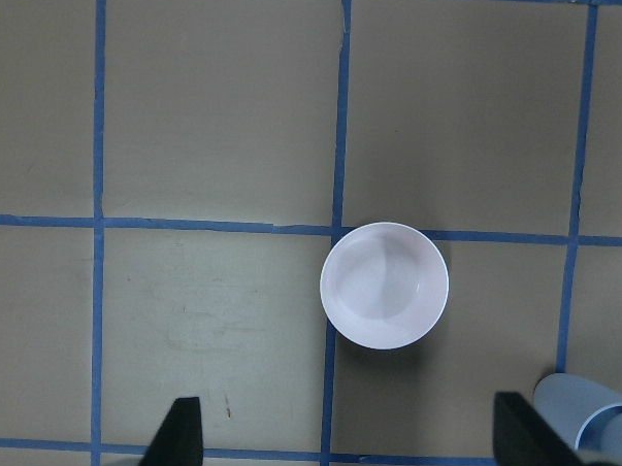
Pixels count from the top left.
what depth is the point at (354, 427) at
approximately 50.2 cm
what depth is the point at (555, 339) at
approximately 49.7 cm
what depth is the point at (275, 298) at
approximately 49.1 cm
what depth is the point at (100, 75) at
approximately 47.2 cm
what depth is the point at (64, 113) at
approximately 47.5 cm
what depth is the point at (326, 159) at
approximately 48.1 cm
How far away from the viewer does the point at (333, 182) sit?
approximately 48.3 cm
I'm wondering how far the point at (555, 339) is from the point at (275, 298).
approximately 29.3 cm
